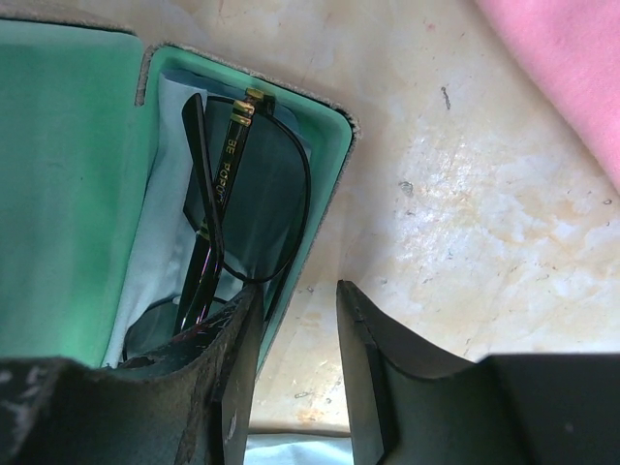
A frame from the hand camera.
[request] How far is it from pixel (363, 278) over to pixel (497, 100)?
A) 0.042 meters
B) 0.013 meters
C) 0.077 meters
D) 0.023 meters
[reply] C) 0.077 meters
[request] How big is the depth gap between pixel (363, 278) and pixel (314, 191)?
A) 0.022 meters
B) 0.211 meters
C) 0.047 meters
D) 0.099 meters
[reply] A) 0.022 meters
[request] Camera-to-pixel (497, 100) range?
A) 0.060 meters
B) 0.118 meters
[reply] B) 0.118 meters
